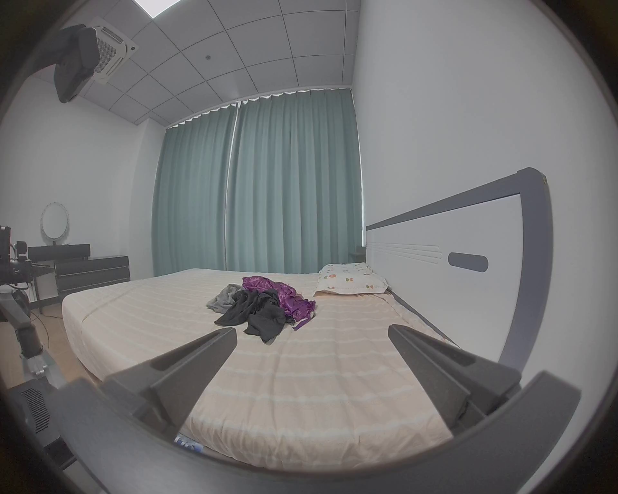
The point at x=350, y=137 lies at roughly 6ft from the camera.
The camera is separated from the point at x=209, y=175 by 7ft.
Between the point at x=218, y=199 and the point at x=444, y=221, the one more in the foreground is the point at x=444, y=221.
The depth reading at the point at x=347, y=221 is 6ft.
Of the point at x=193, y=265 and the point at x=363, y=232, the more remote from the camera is the point at x=193, y=265.
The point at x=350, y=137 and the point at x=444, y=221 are 6ft apart.
